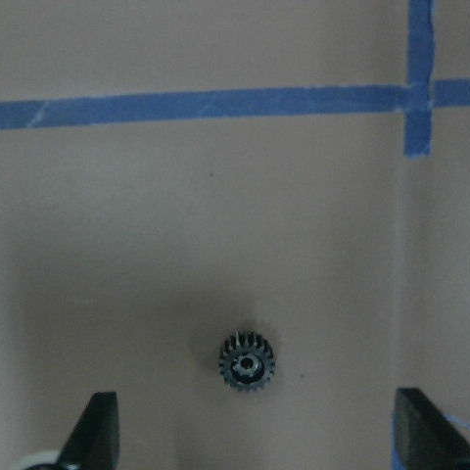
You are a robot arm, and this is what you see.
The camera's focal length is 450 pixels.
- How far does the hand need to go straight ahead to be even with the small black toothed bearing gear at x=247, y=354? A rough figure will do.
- 2 centimeters
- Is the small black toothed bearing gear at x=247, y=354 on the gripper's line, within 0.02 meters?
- yes
